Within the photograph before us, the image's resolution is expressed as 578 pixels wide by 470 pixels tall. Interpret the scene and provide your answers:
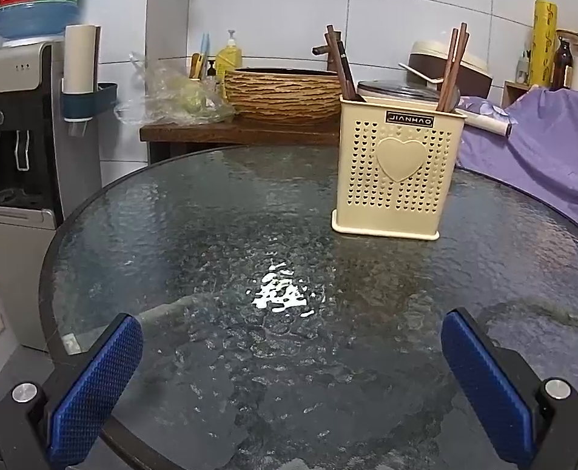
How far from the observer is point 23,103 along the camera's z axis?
26.33 inches

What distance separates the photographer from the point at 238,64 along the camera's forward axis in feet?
4.03

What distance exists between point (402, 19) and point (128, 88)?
99.7 centimetres

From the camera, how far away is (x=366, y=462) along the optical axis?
0.611 feet

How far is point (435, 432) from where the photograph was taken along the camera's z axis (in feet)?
0.66

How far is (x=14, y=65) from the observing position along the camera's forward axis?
0.62 metres

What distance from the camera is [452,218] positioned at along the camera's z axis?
498mm

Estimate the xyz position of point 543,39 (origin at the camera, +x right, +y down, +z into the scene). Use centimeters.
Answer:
(95.7, -71.0, 100.8)

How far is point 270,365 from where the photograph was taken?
25.6cm

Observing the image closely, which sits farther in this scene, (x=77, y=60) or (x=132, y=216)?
(x=77, y=60)

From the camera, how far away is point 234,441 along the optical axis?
197 millimetres

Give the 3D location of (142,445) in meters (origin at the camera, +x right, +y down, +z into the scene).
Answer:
(-0.086, 0.125, 0.182)

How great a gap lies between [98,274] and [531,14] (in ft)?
5.66

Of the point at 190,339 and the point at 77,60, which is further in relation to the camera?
the point at 77,60

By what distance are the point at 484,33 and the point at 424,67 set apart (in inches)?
17.17

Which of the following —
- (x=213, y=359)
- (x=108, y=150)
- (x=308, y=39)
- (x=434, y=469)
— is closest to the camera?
(x=434, y=469)

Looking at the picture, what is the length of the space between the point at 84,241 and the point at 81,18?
2.778ft
